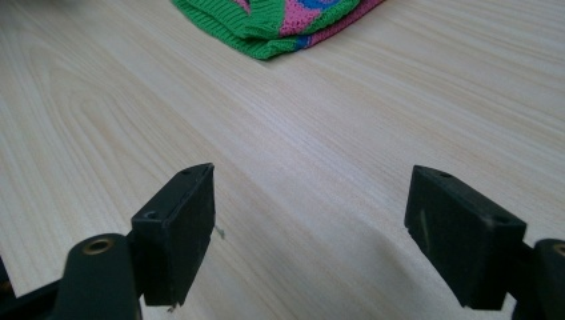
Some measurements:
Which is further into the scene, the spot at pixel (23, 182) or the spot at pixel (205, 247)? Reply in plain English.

In this photo, of the spot at pixel (23, 182) and the spot at pixel (205, 247), the more distant one is the spot at pixel (23, 182).

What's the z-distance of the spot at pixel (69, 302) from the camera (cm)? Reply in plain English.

The image puts the spot at pixel (69, 302) at a depth of 4.7 cm.

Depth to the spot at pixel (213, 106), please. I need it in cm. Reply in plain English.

The spot at pixel (213, 106) appears at a camera distance of 17.1 cm.

